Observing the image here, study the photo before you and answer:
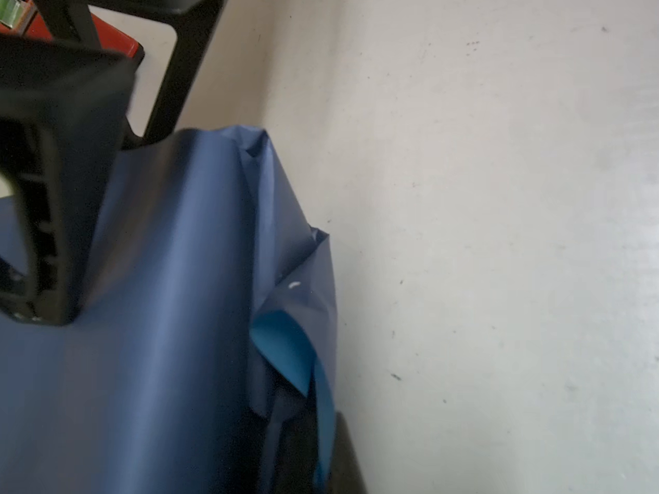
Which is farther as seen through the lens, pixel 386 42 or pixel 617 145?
pixel 386 42

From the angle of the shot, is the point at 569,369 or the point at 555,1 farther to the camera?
the point at 555,1

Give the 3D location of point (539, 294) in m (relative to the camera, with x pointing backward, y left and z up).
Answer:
(-0.117, -0.069, -0.015)

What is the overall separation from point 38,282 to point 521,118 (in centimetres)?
16.4

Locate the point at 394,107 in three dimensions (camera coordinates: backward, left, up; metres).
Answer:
(-0.158, -0.030, 0.060)

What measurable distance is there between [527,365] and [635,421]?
28mm

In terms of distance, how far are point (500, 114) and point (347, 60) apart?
82 mm

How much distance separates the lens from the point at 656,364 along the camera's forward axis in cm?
10.1

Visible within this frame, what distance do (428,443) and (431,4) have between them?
17.7 centimetres

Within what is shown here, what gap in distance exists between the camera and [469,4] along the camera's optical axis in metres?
0.155

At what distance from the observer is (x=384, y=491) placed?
12.2 centimetres

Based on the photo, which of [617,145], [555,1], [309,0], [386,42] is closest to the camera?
[617,145]

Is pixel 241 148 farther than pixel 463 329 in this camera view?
No

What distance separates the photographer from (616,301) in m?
0.108

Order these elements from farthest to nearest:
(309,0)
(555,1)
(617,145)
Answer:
(309,0)
(555,1)
(617,145)

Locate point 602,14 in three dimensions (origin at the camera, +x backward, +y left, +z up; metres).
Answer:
(-0.130, -0.102, 0.082)

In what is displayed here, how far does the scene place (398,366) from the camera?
0.427ft

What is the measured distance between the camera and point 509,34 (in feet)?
0.470

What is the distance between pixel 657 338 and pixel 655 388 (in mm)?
13

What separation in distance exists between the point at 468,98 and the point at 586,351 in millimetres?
97

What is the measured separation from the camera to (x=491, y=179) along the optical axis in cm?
13.2

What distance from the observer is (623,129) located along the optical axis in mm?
118

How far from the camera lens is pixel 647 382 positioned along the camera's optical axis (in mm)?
101
